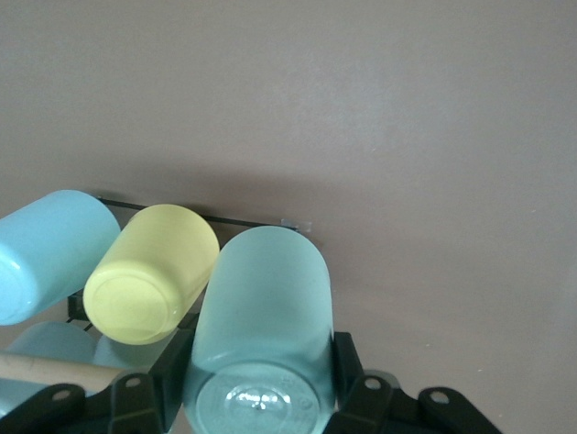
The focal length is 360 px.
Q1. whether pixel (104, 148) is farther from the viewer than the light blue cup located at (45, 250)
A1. yes

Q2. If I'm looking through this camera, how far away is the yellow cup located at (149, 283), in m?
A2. 0.201 m

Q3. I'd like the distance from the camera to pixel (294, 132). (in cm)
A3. 33.7 cm

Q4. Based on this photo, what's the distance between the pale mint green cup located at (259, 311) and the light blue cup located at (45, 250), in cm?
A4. 16.2 cm

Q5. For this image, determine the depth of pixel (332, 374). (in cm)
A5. 12.9 cm

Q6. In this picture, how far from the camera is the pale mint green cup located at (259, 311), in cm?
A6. 13.5 cm

